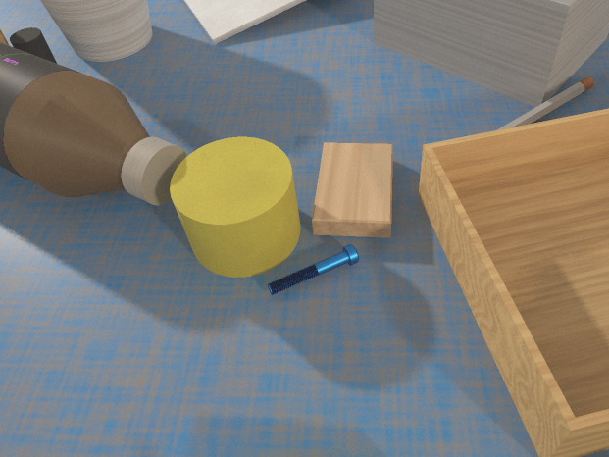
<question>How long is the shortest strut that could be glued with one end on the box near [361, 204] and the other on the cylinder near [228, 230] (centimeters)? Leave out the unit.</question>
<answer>0.7</answer>
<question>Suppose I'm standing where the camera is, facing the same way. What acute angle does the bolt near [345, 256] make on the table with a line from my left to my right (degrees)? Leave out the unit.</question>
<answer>24</answer>
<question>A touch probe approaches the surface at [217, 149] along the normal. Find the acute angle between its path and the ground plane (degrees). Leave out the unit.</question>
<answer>90</answer>
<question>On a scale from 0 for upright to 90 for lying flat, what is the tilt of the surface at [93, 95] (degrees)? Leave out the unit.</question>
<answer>57</answer>
